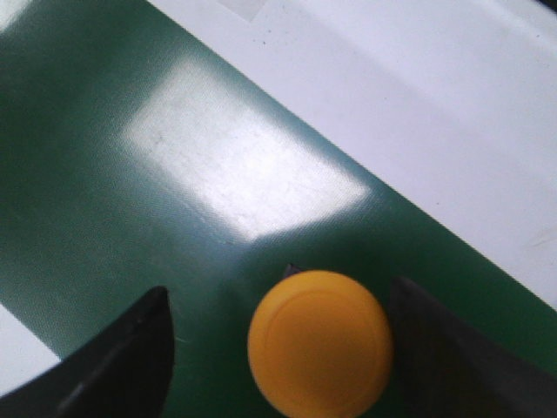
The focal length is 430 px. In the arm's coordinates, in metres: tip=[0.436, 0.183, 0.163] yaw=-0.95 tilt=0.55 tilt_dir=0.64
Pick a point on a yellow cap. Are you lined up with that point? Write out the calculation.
Yellow cap: at (320, 342)
Going straight down, the gripper lands at: (286, 316)
Gap right in the picture: about 0.008 m
Gap up in the picture: about -0.006 m
Picture right, in the arm's axes = (cos(yaw), sin(yaw)) = (cos(-0.95), sin(-0.95)) = (0.582, -0.813)
Picture up, in the arm's axes = (-sin(yaw), cos(yaw)) = (0.813, 0.582)
Move = gap right * picture right + gap up * picture up = 0.008 * (0.582, -0.813) + (-0.006) * (0.813, 0.582) = (0.000, -0.010) m
New position = tip + move = (0.436, 0.183) + (0.000, -0.010) = (0.436, 0.173) m
Length of the move = sqrt(0.000^2 + (-0.010)^2) = 0.010 m
Lined up (within 0.02 m)? 0.010 < 0.02, so yes
